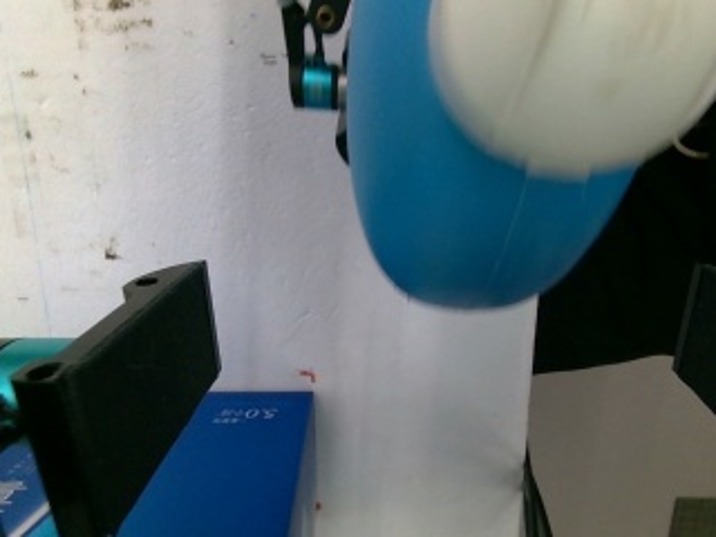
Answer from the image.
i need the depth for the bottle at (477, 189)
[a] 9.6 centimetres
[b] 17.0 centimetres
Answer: a
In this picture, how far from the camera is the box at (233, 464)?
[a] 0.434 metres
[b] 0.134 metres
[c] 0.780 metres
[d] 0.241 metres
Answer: d
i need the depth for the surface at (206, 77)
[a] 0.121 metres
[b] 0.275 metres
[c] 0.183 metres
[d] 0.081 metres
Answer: b
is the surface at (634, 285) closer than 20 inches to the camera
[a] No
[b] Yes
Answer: b
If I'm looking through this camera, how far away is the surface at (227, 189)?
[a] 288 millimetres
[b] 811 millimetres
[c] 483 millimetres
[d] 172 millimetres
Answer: a
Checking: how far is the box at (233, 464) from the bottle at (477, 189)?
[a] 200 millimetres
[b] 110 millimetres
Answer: a
